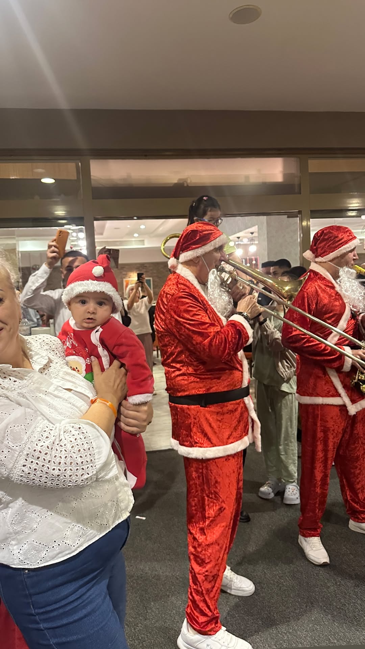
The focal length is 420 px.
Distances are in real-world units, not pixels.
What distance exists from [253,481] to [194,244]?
222cm

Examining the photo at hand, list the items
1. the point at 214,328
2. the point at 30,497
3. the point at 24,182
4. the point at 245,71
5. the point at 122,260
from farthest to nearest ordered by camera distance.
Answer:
the point at 122,260 > the point at 24,182 > the point at 245,71 > the point at 214,328 > the point at 30,497

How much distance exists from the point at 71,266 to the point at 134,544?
1761 millimetres

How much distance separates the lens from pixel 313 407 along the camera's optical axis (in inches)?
88.3

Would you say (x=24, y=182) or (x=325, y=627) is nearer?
(x=325, y=627)

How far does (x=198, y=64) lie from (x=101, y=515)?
285 centimetres

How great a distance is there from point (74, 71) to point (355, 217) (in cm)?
276

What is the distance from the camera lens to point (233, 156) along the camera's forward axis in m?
3.76

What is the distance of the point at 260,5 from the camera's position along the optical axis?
2.25 metres

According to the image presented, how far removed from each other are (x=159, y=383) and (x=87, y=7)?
5.16 metres

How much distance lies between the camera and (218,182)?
12.5ft

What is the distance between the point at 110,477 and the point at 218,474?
2.53ft

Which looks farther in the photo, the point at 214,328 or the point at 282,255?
the point at 282,255

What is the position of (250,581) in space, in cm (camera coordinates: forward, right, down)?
(207, 34, 127)

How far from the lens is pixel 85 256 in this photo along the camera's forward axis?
9.17 ft

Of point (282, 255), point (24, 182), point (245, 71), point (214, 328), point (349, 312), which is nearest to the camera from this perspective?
point (214, 328)

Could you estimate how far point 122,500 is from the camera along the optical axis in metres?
1.10

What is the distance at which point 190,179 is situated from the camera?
3.78 meters

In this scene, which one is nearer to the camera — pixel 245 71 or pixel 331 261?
pixel 331 261

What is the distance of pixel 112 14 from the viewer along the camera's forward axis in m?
2.23

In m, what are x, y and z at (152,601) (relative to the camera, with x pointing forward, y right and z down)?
(2.01, -0.14, 1.33)

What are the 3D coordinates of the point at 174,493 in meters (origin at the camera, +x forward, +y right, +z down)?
(3.14, -0.06, 1.26)

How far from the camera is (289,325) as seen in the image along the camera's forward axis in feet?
6.92
